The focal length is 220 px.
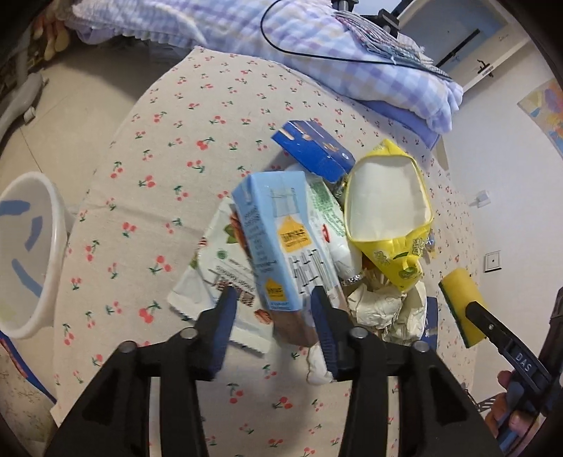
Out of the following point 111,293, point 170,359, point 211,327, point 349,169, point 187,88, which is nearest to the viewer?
point 170,359

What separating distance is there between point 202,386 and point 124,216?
14.7cm

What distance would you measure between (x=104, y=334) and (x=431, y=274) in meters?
0.388

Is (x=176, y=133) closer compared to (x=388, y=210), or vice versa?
(x=388, y=210)

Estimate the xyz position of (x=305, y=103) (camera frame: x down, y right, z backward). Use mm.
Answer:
(-186, 42, -258)

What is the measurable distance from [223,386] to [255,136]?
0.765 feet

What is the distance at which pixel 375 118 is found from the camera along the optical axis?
0.313 m

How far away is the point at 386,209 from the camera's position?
0.496 ft

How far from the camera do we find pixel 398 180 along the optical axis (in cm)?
15.0

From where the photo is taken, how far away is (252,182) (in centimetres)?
13.4

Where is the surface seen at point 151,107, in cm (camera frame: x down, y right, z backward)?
(-15.0, -14.3, -18.5)

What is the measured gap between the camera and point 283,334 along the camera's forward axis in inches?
5.83

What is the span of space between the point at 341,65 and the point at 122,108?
0.660 m

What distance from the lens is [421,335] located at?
0.511ft

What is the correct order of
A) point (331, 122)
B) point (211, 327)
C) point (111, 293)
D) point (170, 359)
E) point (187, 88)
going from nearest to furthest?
point (170, 359) → point (211, 327) → point (111, 293) → point (187, 88) → point (331, 122)

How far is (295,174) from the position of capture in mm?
153

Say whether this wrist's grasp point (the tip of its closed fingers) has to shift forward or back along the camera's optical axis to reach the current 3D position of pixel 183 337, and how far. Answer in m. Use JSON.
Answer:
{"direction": "back", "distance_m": 0.060}

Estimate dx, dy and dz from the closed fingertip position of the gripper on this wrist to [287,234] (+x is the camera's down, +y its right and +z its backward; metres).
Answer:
(-0.037, 0.008, -0.006)

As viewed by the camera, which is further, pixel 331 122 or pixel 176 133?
pixel 331 122

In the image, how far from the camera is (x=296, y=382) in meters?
0.152

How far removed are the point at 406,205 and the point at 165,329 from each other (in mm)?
202

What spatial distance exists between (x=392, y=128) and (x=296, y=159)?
0.286 metres

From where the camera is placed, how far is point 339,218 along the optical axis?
18.5 cm

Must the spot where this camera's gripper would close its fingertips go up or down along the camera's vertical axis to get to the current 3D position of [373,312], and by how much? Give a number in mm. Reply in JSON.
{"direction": "down", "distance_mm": 32}

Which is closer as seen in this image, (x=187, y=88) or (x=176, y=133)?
(x=176, y=133)

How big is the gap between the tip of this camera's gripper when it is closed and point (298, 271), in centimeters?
2.0

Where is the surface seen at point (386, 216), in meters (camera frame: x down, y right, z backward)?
(-0.016, 0.084, -0.150)
